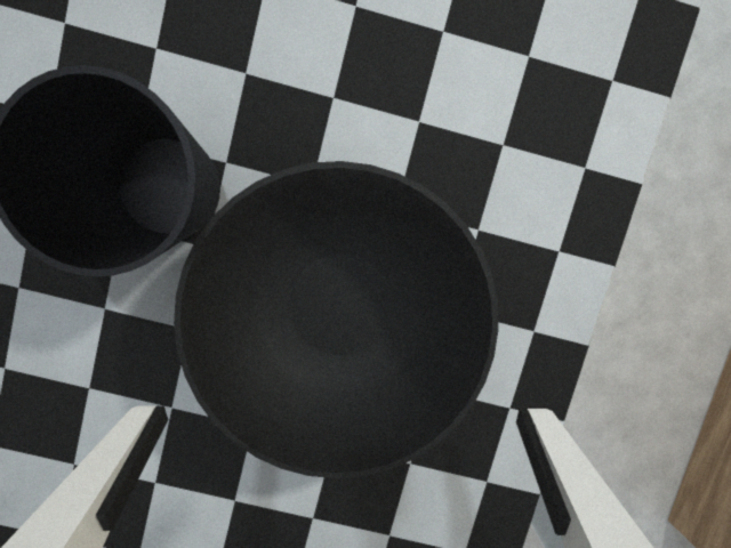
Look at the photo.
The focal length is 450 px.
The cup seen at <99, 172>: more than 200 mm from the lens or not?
Yes.
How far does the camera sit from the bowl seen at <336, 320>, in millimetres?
Roughly 266 mm.
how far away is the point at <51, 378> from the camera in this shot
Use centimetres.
27.1 cm.
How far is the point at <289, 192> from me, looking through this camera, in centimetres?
Maybe 22.4 cm.
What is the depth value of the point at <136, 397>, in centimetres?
Its depth is about 27.3 cm.
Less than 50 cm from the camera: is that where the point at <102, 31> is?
Yes.
